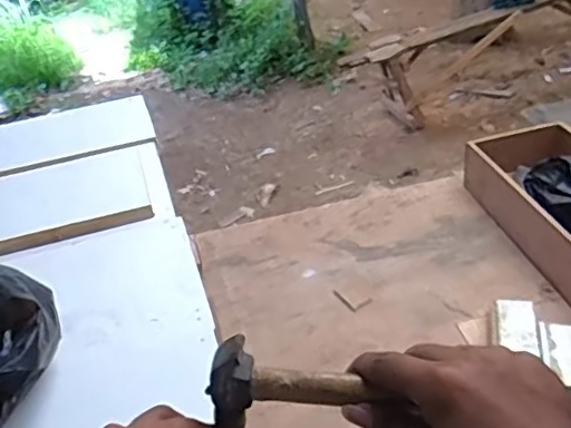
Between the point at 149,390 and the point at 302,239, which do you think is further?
the point at 302,239

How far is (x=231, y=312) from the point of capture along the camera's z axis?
1.215 m

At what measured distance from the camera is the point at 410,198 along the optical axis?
1.450 m

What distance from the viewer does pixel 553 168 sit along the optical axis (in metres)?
1.233

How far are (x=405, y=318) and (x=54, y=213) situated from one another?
0.683 meters

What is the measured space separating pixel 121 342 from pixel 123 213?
0.193 m

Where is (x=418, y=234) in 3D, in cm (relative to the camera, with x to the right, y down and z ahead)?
(27.3, 4.5, 132.9)

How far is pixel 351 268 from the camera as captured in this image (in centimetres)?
128.4

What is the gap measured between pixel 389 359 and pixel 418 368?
0.027m

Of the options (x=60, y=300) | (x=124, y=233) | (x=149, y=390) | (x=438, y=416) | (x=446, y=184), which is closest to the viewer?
(x=438, y=416)

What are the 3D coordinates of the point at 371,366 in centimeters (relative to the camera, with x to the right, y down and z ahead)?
(5.4, 9.7, 40.0)

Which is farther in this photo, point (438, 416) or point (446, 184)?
point (446, 184)

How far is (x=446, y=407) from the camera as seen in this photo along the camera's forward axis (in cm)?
35.7

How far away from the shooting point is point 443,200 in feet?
4.664

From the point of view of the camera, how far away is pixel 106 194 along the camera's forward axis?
0.730 m

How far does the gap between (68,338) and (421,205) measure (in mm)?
1002

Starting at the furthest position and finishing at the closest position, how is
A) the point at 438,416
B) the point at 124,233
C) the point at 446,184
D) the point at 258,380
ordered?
the point at 446,184 → the point at 124,233 → the point at 258,380 → the point at 438,416

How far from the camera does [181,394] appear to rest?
1.629ft

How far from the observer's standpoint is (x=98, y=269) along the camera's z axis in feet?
2.080

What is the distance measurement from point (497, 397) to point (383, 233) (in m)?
0.996

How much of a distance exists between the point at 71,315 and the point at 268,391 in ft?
0.819

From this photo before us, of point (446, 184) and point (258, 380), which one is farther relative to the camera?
point (446, 184)

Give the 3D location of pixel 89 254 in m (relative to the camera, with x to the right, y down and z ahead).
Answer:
(-0.209, 0.044, 0.654)
